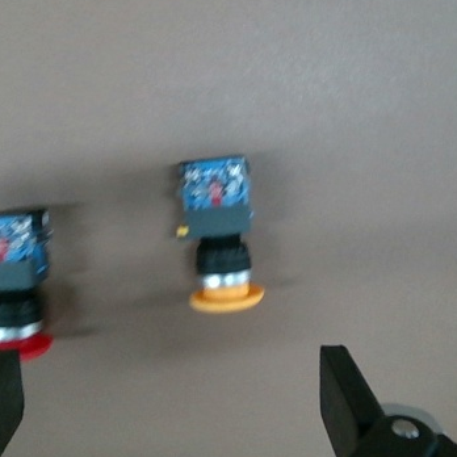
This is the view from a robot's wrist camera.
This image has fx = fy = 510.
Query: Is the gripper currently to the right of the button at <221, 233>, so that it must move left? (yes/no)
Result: No
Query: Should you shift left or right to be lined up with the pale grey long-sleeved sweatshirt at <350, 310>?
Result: Not in this picture
